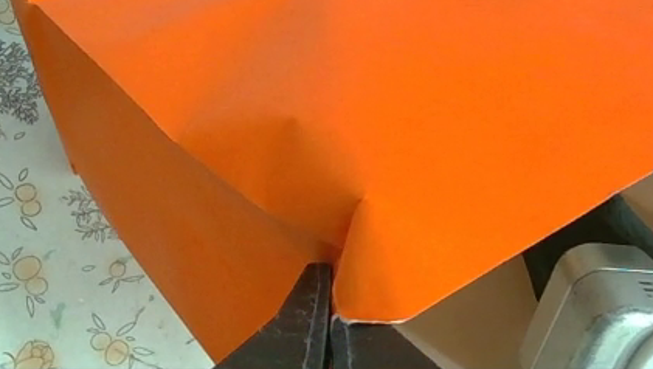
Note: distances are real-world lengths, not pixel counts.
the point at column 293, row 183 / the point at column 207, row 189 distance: 2.9 cm.
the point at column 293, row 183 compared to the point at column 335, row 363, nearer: The point at column 335, row 363.
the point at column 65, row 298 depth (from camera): 33.1 cm.
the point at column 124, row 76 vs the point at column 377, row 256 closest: The point at column 377, row 256.
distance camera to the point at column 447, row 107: 16.0 cm.
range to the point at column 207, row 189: 16.0 cm.
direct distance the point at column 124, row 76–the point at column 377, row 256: 10.3 cm.
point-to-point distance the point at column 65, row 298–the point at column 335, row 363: 27.6 cm.
